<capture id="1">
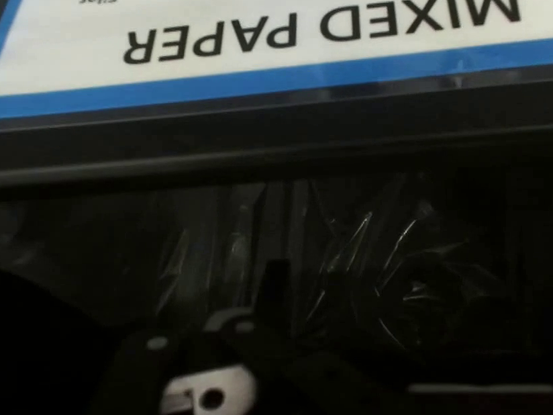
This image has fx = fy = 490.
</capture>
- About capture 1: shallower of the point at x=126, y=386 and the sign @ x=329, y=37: point at x=126, y=386
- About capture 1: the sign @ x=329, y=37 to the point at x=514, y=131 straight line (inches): 2.9
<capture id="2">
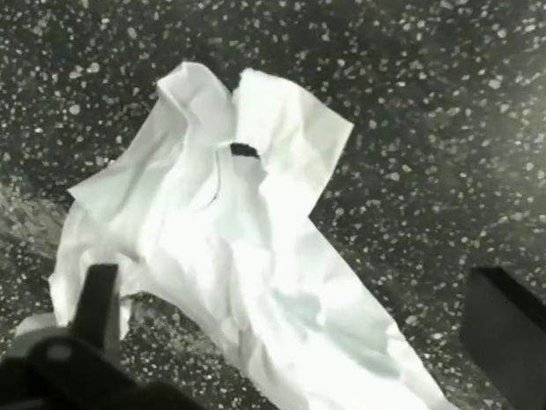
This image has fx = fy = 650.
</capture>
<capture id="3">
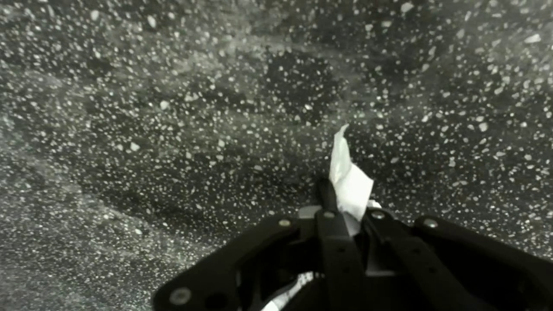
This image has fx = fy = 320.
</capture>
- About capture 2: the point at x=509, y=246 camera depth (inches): 9.5
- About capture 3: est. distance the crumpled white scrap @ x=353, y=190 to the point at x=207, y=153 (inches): 3.2
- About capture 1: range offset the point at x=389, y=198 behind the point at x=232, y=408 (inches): 16.8
